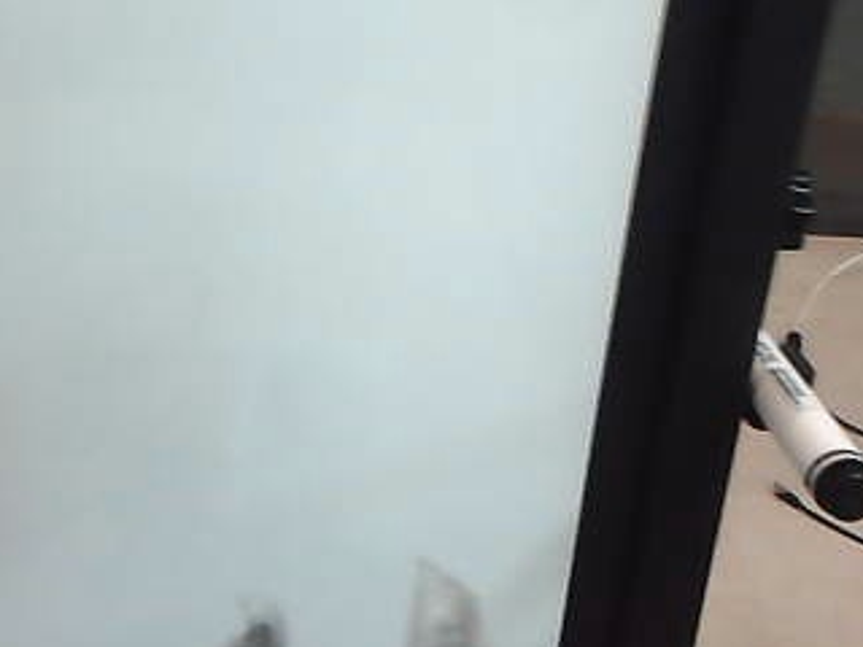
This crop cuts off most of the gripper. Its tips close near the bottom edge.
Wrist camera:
[INFO] remaining TCP advance to the pen seen at <810, 432>: 15.6 cm.
[INFO] lateral move to align with the pen seen at <810, 432>: Right 8.8 cm.
